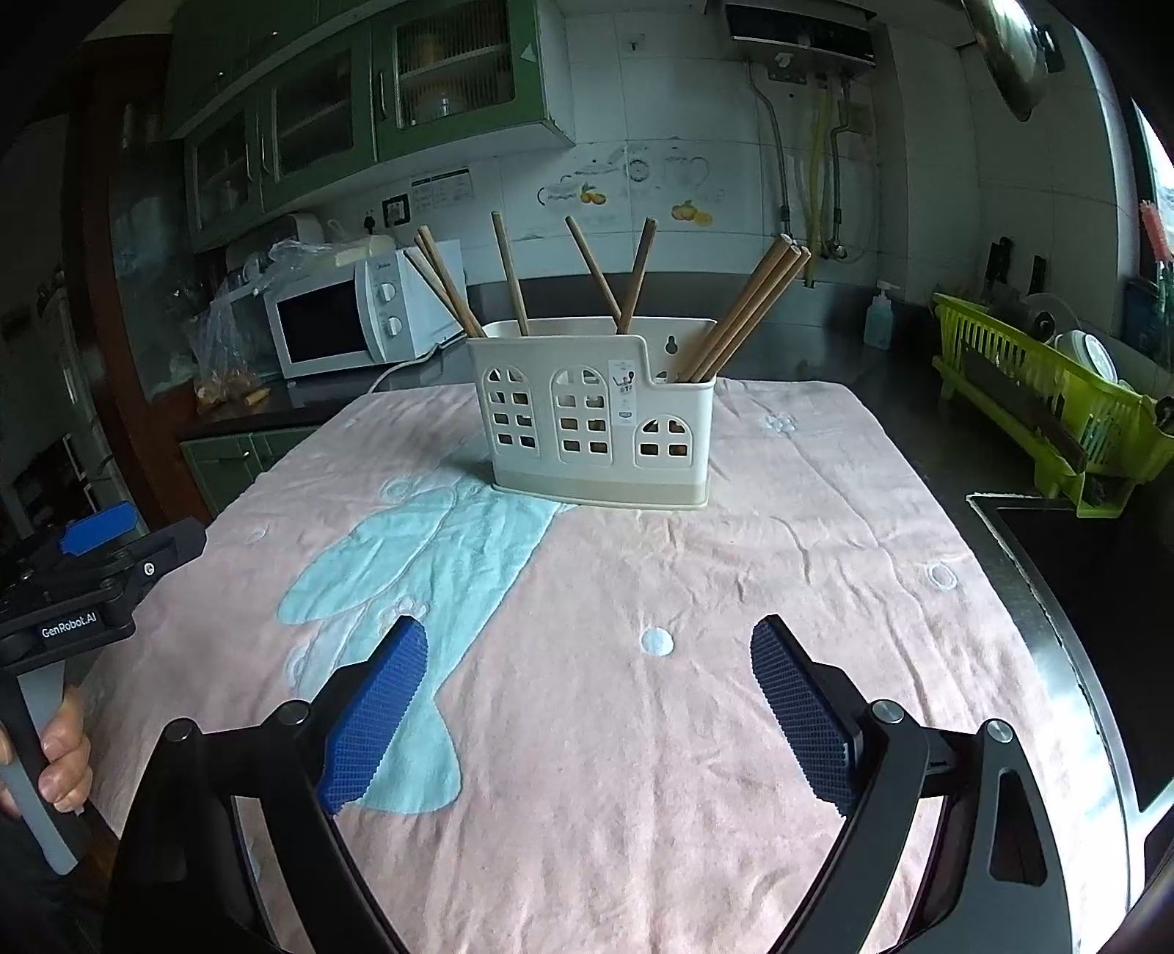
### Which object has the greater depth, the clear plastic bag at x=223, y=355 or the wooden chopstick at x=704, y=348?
The clear plastic bag

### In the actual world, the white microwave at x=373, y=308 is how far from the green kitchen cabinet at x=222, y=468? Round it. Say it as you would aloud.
Sixty-one centimetres

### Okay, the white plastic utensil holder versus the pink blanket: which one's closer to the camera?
The pink blanket

